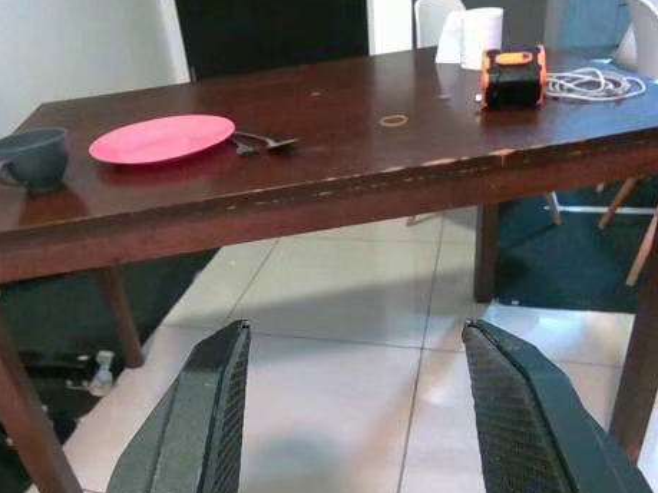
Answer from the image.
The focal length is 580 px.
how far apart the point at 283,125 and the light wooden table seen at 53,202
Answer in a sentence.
I can't answer that: there isn't a light wooden table in the photo.
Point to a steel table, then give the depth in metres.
I don't see a steel table.
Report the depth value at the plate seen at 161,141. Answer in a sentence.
I'd estimate 0.852 meters.
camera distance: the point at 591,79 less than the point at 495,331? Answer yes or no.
no
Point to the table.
409,164
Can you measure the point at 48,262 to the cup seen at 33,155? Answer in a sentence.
The distance is about 0.137 meters.
